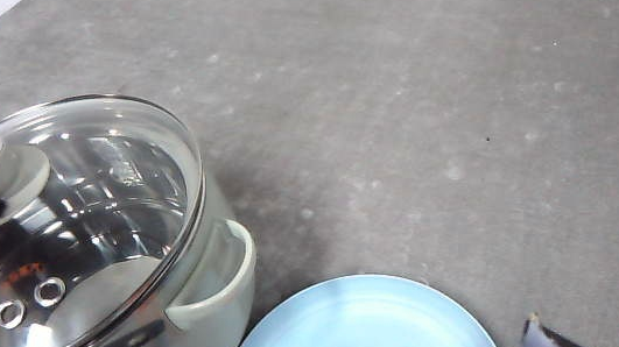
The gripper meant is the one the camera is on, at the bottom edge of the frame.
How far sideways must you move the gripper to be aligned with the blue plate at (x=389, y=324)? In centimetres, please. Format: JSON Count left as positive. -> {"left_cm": -3.4}
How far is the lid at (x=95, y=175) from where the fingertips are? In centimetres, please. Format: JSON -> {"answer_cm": 35.4}
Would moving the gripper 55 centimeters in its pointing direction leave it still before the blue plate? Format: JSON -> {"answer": false}
